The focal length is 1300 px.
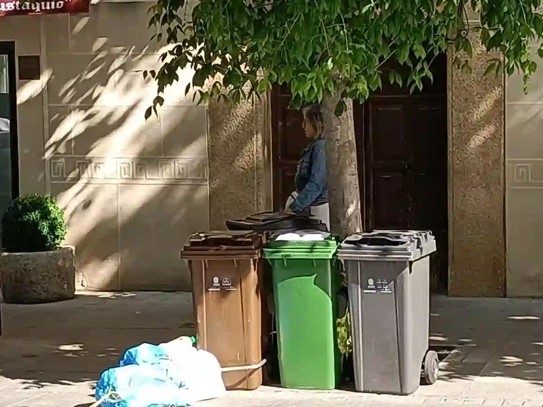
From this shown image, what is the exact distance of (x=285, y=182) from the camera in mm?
12915

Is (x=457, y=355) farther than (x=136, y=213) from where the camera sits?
No

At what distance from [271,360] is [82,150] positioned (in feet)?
15.4

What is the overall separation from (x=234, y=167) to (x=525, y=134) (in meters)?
2.77

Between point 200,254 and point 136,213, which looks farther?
point 136,213

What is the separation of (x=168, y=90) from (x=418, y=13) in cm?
501

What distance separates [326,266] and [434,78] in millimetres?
4411

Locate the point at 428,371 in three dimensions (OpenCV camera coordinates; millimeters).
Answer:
(1047, 1114, 8642)

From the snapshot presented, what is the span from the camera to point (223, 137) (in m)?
12.5

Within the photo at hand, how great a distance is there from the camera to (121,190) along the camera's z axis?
12843 millimetres

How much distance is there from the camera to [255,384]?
8.67m

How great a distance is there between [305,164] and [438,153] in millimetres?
2245

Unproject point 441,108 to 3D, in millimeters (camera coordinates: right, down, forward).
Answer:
(1623, -904, 12386)

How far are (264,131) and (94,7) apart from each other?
6.82 feet

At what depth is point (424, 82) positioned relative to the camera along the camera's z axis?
41.4 ft

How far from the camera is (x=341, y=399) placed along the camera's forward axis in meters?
8.37

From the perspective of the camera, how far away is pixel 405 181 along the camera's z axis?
1258 centimetres

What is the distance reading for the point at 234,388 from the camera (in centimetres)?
867

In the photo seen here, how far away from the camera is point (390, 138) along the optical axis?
12580 mm

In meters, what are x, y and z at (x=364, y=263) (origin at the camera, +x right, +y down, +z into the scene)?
(0.59, 0.39, 8.31)

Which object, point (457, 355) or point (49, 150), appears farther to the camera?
point (49, 150)
